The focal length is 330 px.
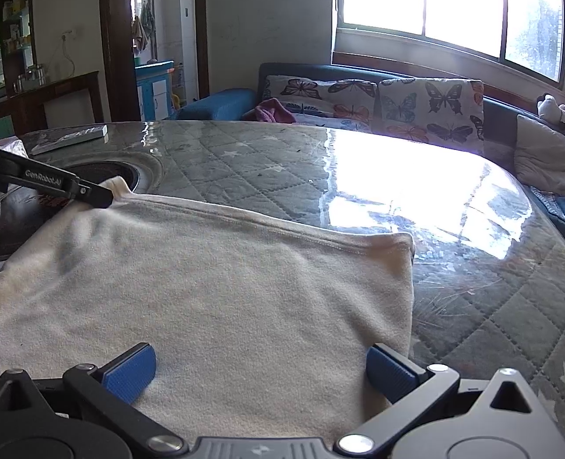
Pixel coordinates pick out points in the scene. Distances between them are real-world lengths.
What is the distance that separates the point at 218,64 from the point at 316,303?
6.669 feet

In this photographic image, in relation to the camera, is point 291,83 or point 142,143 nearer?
point 142,143

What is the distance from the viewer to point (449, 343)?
156 millimetres

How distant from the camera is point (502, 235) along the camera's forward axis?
0.262 metres

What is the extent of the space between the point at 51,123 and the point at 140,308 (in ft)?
9.411

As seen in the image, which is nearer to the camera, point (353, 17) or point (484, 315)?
point (484, 315)

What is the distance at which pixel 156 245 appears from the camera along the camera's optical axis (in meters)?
0.218

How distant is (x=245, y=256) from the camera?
0.209 meters

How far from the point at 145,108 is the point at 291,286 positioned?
3201 millimetres

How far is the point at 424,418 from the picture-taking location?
6.4 cm

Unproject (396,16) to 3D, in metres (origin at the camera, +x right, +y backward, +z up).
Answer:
(0.904, -2.027, 1.690)

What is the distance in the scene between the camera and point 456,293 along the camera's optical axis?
0.631ft

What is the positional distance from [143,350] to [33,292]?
0.400 feet

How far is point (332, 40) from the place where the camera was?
1680 millimetres

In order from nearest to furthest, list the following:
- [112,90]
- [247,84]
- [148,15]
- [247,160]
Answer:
[247,160], [247,84], [112,90], [148,15]

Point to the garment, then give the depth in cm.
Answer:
(216, 282), 18.7 cm

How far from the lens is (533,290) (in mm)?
195

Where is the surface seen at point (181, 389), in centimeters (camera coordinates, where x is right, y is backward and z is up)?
(-4.4, -12.5, -7.0)
